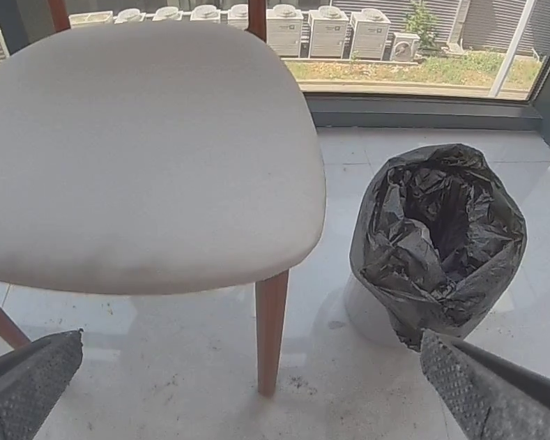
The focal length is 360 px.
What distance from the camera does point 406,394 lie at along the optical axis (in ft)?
1.890

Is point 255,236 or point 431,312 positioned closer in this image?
point 255,236

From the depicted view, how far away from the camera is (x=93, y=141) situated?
292 mm

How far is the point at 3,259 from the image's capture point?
23.9 centimetres

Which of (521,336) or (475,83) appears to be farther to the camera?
(475,83)

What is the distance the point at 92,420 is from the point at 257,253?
477mm

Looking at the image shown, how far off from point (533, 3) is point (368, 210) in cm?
88.6

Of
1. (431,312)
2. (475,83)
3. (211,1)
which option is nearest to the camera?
(431,312)

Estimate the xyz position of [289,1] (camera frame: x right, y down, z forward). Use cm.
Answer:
(4.5, -53.1, 78.7)

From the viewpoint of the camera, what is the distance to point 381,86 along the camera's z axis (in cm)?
99.7

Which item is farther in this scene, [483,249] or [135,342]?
[135,342]

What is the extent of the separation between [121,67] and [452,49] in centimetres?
93.6

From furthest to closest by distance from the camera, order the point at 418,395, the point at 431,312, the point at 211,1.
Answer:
the point at 211,1, the point at 418,395, the point at 431,312

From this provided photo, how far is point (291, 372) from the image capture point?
1.939 ft

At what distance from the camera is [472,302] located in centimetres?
40.8

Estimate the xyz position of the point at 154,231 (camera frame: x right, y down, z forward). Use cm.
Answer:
(-8.7, 1.0, 25.5)

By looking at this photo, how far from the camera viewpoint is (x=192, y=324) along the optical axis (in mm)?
626

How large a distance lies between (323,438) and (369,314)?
0.690 feet

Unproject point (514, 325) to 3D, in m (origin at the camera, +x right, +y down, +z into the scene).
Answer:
(0.473, 0.221, 0.653)

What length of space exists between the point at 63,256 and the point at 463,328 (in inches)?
17.67

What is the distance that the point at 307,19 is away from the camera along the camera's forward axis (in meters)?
0.828

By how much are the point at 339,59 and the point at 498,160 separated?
0.538 metres

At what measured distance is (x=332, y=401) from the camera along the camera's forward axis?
1.857ft
